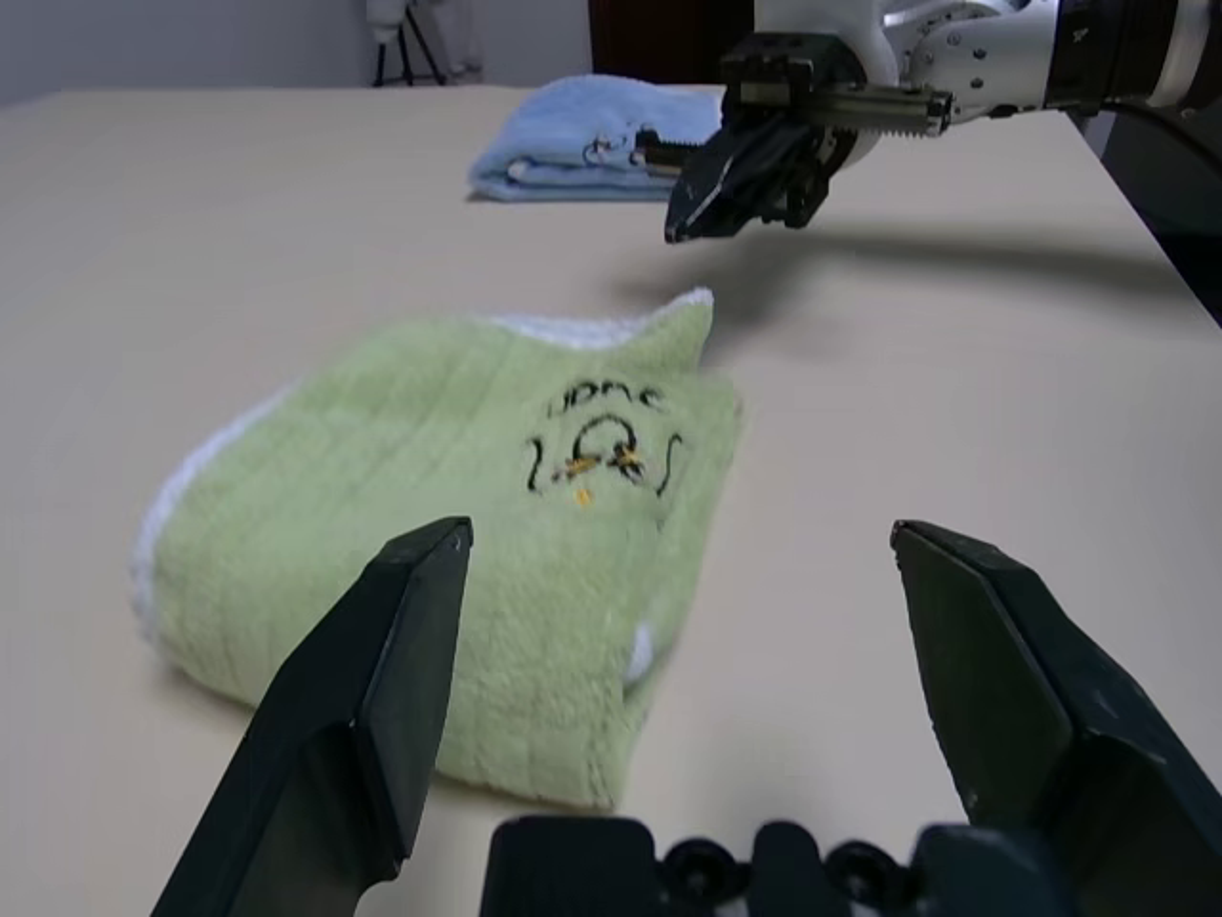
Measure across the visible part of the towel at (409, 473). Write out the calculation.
Actual size ≈ 16.3 cm
Endpoints: (246, 415), (697, 576)
Size in the image = √((697 - 246)² + (576 - 415)²) = 479 px
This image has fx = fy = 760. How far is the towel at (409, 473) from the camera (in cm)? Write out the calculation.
Depth = focal length · actual size / size in the image = 760 · 16.3 / 479 = 25.9 cm
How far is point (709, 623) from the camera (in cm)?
22.5
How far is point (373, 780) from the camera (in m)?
0.08
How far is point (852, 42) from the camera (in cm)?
31.7
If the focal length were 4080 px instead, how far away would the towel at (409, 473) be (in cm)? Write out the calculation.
Depth = focal length · actual size / size in the image = 4080 · 16.3 / 479 = 138.8 cm
